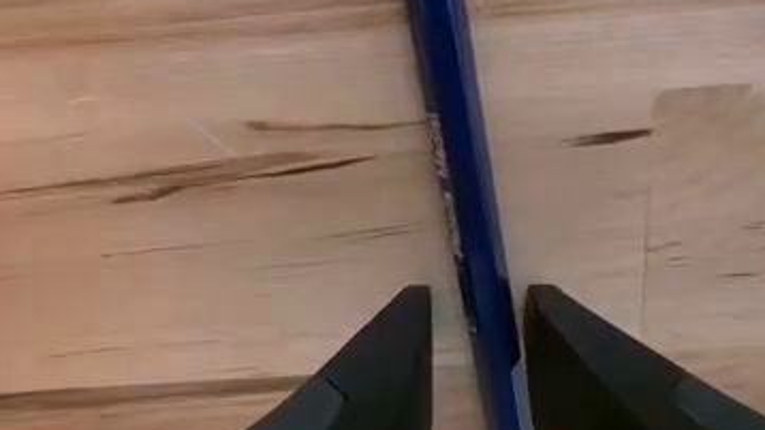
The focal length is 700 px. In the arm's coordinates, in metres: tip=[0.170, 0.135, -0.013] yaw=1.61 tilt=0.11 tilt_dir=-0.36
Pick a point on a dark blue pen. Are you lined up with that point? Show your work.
Dark blue pen: at (451, 155)
Going straight down, the gripper lands at: (489, 315)
Error right in the image ≈ -0.007 m
Error up in the image ≈ 0.027 m
Image right, in the arm's axes = (cos(yaw), sin(yaw)) = (cos(1.61), sin(1.61)) = (-0.039, 0.999)
Image up, in the arm's axes = (-sin(yaw), cos(yaw)) = (-0.999, -0.039)
Move = error right * image right + error up * image up = -0.007 * (-0.039, 0.999) + 0.027 * (-0.999, -0.039) = (-0.027, -0.008) m
Target = tip + move = (0.170, 0.135) + (-0.027, -0.008) = (0.143, 0.127) m
Length of the move = sqrt((-0.027)^2 + (-0.008)^2) = 0.028 m
Lined up (within 0.02 m)? 0.028 >= 0.02, so no
